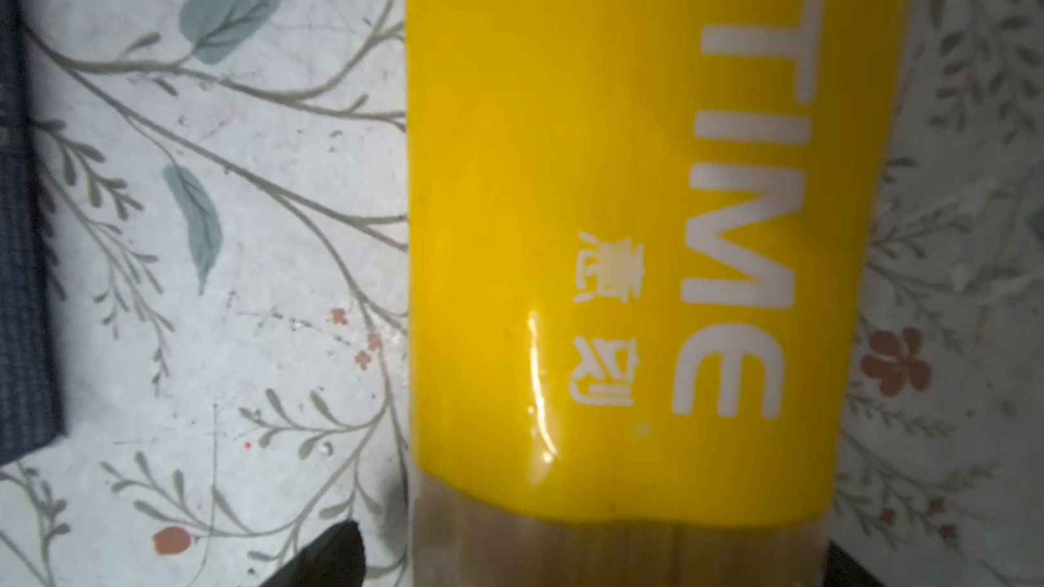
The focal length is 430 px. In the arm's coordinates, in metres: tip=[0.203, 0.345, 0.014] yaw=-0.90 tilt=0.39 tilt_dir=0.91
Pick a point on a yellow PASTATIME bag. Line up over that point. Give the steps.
Yellow PASTATIME bag: at (598, 226)
Going straight down, the gripper lands at: (569, 549)
Error right in the image ≈ 0.006 m
Error up in the image ≈ 0.063 m
Image right, in the arm's axes = (cos(yaw), sin(yaw)) = (cos(-0.90), sin(-0.90)) = (0.622, -0.783)
Image up, in the arm's axes = (-sin(yaw), cos(yaw)) = (0.783, 0.622)
Move = error right × image right + error up × image up = 0.006 × (0.622, -0.783) + 0.063 × (0.783, 0.622) = (0.053, 0.034) m
Goal = tip + move = (0.203, 0.345) + (0.053, 0.034) = (0.256, 0.379) m
Distance to move = √(0.053² + 0.034²) = 0.063 m
Already lined up (within 0.02 m)? 0.063 ≥ 0.02, so no
